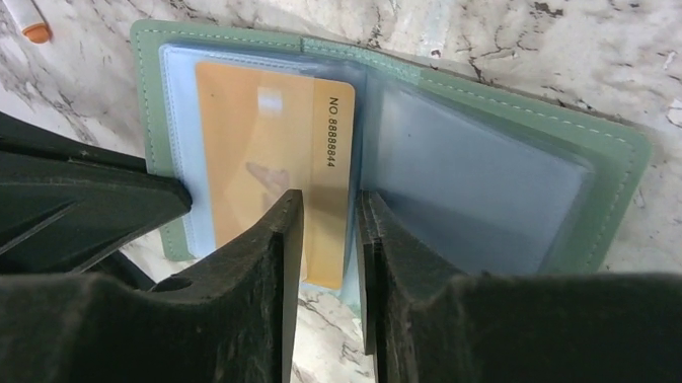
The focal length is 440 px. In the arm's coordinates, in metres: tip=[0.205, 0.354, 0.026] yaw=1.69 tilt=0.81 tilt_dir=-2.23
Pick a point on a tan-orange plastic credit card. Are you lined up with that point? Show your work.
Tan-orange plastic credit card: pixel (277, 117)
Where the gripper would land if lowered straight down: (331, 198)
Error right in the image ~ -0.017 m
Error up in the image ~ 0.027 m
Image right, in the arm's axes = (cos(yaw), sin(yaw)) = (cos(1.69), sin(1.69)) = (-0.119, 0.993)
Image up, in the arm's axes = (-sin(yaw), cos(yaw)) = (-0.993, -0.119)
Move = error right * image right + error up * image up = -0.017 * (-0.119, 0.993) + 0.027 * (-0.993, -0.119) = (-0.025, -0.020) m
Target = tip + move = (0.205, 0.354) + (-0.025, -0.020) = (0.180, 0.334) m
Length of the move = sqrt((-0.025)**2 + (-0.020)**2) = 0.032 m
Lined up (within 0.02 m)? 0.032 >= 0.02, so no
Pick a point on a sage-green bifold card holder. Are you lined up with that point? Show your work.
Sage-green bifold card holder: pixel (504, 172)
Where the gripper would land if lowered straight down: (331, 198)
Error right in the image ~ 0.054 m
Error up in the image ~ 0.020 m
Image right, in the arm's axes = (cos(yaw), sin(yaw)) = (cos(1.69), sin(1.69)) = (-0.119, 0.993)
Image up, in the arm's axes = (-sin(yaw), cos(yaw)) = (-0.993, -0.119)
Move = error right * image right + error up * image up = 0.054 * (-0.119, 0.993) + 0.020 * (-0.993, -0.119) = (-0.026, 0.051) m
Target = tip + move = (0.205, 0.354) + (-0.026, 0.051) = (0.179, 0.405) m
Length of the move = sqrt((-0.026)**2 + 0.051**2) = 0.057 m
Lined up (within 0.02 m)? 0.057 >= 0.02, so no
